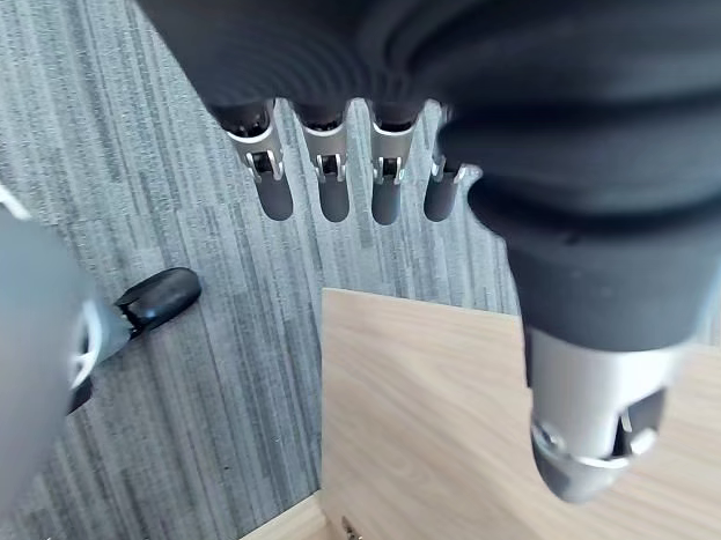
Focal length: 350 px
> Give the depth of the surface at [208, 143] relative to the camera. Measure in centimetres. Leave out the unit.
58.6
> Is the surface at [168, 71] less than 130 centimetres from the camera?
Yes
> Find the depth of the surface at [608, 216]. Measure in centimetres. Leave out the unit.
3.9
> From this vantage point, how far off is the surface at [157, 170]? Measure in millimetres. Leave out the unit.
551
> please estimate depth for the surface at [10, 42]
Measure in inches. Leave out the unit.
18.2
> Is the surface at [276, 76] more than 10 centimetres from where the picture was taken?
No
